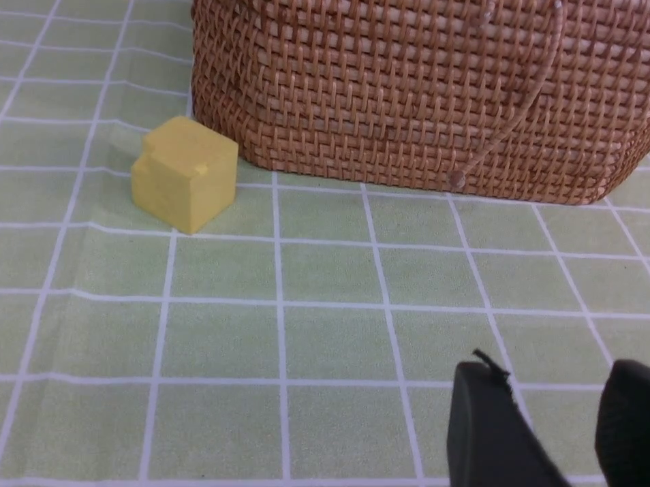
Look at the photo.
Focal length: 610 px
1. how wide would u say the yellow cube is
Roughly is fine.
about 2 in
